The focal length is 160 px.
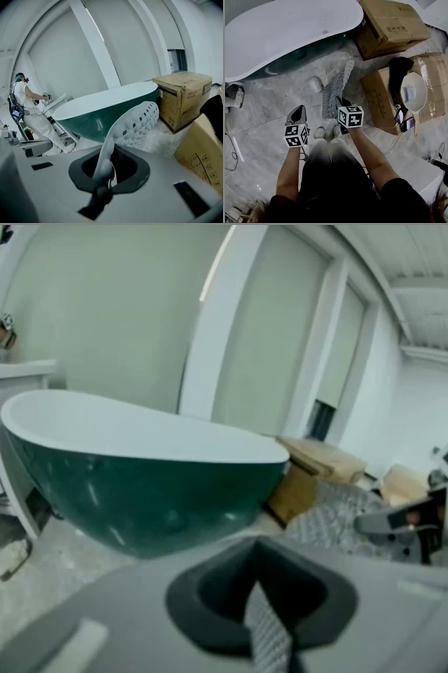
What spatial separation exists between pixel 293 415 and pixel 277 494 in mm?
817

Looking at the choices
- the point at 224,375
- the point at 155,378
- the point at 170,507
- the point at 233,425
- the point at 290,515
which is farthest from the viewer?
the point at 233,425

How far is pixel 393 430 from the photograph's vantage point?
6.075 ft

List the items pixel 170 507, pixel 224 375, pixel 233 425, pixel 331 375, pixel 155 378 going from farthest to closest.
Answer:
pixel 331 375
pixel 233 425
pixel 224 375
pixel 155 378
pixel 170 507

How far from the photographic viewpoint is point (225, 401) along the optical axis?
1.220 m

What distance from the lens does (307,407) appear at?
129.7 centimetres

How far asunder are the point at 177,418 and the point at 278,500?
82.1cm

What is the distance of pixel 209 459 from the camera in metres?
0.473

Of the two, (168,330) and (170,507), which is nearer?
(170,507)

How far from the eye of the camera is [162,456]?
1.303 feet

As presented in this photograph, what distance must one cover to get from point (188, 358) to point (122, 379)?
0.446 m

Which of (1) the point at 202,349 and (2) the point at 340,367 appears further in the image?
(2) the point at 340,367

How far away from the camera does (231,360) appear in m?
1.109

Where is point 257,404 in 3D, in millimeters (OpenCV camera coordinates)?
(281, -384, 1321)

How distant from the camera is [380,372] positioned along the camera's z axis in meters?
1.455

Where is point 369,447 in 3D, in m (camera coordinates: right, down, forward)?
(2.509, -0.057, 2.070)

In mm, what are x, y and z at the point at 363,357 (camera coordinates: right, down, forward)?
(1634, -1184, 1349)

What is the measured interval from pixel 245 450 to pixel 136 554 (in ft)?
2.620

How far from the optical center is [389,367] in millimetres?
1503

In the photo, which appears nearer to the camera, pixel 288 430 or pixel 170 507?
pixel 170 507

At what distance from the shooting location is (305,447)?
0.930 meters

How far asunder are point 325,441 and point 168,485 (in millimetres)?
2109

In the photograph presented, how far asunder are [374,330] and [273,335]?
58.69 inches
